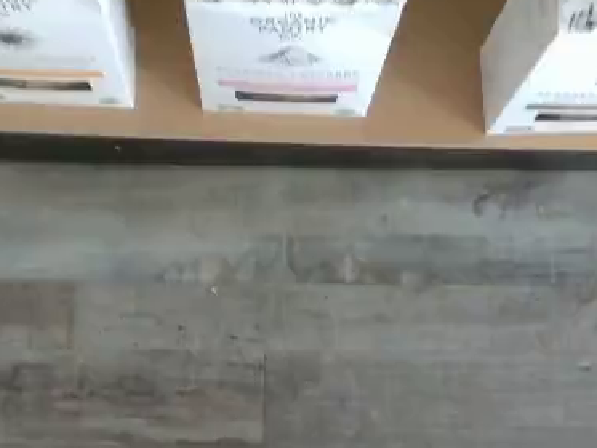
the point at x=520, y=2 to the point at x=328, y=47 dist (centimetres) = 12.2
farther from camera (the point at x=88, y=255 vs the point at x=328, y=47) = point at x=88, y=255
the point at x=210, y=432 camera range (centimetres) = 72.3
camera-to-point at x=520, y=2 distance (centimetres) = 61.0
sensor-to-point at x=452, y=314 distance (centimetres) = 75.5
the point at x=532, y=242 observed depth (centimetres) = 77.4
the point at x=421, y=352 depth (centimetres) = 74.6
